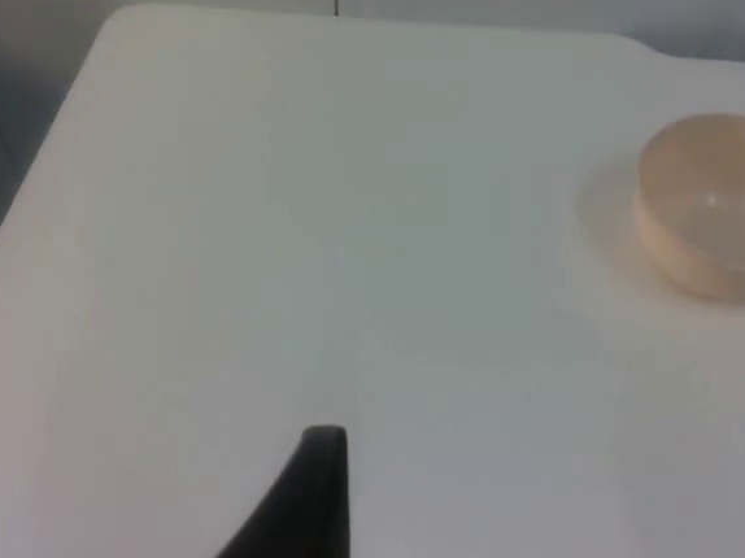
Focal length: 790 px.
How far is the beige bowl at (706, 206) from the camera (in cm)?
57.3
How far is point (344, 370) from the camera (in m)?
0.516
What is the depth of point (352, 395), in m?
0.505
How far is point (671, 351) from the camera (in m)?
0.530
